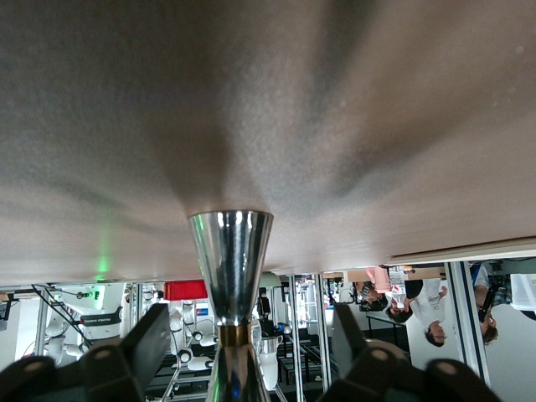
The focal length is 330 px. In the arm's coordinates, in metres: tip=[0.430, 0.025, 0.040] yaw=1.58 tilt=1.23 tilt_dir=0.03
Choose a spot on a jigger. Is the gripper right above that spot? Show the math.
Jigger: pixel (230, 268)
Where the gripper would land: (244, 226)
Offset right in the image: about -0.005 m
Offset up in the image: about 0.030 m (as if seen from straight overhead; perspective puts the point's pixel below the landing spot)
Image right, in the arm's axes = (cos(yaw), sin(yaw)) = (cos(1.58), sin(1.58)) = (-0.009, 1.000)
Image up, in the arm's axes = (-sin(yaw), cos(yaw)) = (-1.000, -0.009)
Move = offset right * image right + offset up * image up = -0.005 * (-0.009, 1.000) + 0.030 * (-1.000, -0.009) = (-0.030, -0.005) m
New position = tip + move = (0.430, 0.025) + (-0.030, -0.005) = (0.400, 0.020) m
Length of the move = sqrt((-0.030)^2 + (-0.005)^2) = 0.030 m
Lined up (within 0.02 m)? 0.030 >= 0.02, so no
